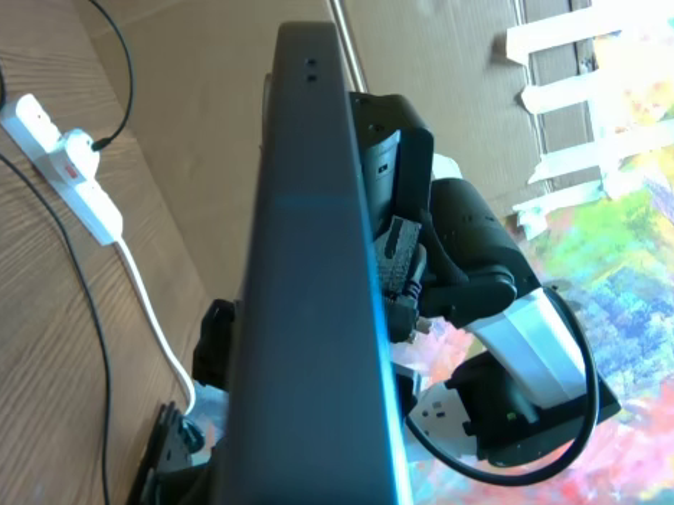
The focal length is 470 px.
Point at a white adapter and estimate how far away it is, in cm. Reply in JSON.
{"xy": [62, 156], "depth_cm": 52.6}
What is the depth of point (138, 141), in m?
0.925
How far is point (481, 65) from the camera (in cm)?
87.9
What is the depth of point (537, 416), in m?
0.403
